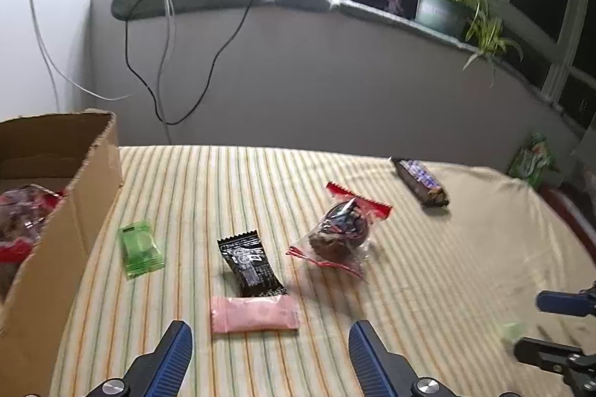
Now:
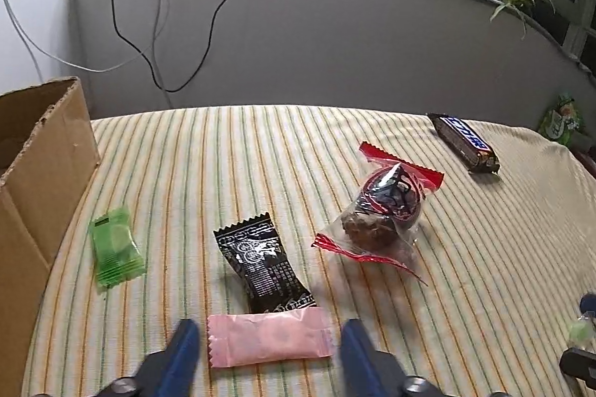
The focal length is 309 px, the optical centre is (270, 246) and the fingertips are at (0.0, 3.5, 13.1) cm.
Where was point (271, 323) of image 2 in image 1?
[256, 303]
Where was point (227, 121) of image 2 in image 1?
[226, 159]
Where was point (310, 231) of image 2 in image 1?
[286, 244]
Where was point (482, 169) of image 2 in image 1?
[433, 203]
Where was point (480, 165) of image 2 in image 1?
[430, 201]
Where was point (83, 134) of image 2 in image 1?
[115, 159]
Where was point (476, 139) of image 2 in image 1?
[429, 179]
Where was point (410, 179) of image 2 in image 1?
[361, 209]
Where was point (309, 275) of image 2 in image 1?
[284, 276]
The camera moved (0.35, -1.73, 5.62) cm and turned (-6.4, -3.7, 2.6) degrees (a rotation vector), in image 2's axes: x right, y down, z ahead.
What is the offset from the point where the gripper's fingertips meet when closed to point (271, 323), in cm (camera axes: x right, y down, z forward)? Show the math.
In image 1: (256, 303)
Lens distortion: small
With the camera's turn undone = (256, 303) rotated by (6.4, 3.7, -2.6) degrees = (278, 268)
Parallax in y = 268 - 323 = -55 px
Pixels from centre = 268 - 246 = 22 px
Depth = (focal length * move down - pixels from centre * move ahead) / parallax = (309 * (-1.73) - 22 * 5.62) / (-55) = (-534.57 - 123.64) / (-55) = -658.21 / (-55) = 12.0 cm
Right of the camera = (x - centre x) * depth / focal length = (271 - 270) * 12.0 / 309 = 0.0 cm
Down from the camera = (y - centre y) * depth / focal length = (323 - 246) * 12.0 / 309 = 3.0 cm
Offset = (right, down, depth) - fingertips = (0.0, 3.0, 12.0) - (0.0, 3.5, 13.1) = (0.0, -0.5, -1.1) cm
Between the fingers? yes
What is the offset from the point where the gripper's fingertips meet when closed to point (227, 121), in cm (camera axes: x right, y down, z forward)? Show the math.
In image 1: (226, 159)
Lens distortion: small
With the camera's turn undone = (226, 159) rotated by (6.4, 3.7, -2.6) degrees = (240, 123)
Parallax in x = 240 - 227 = 13 px
Pixels from centre = 240 - 270 = -30 px
Depth = (focal length * move right - pixels from centre * move ahead) / parallax = (309 * 0.35 - (-30) * 5.62) / 13 = (108.15 - (-168.6)) / 13 = 276.75 / 13 = 21.3 cm
Right of the camera: about -3.2 cm
Down from the camera: about -9.2 cm
Offset = (right, down, depth) - fingertips = (-3.2, -9.2, 21.3) - (0.0, 3.5, 13.1) = (-3.2, -12.7, 8.2) cm
Between the fingers? no
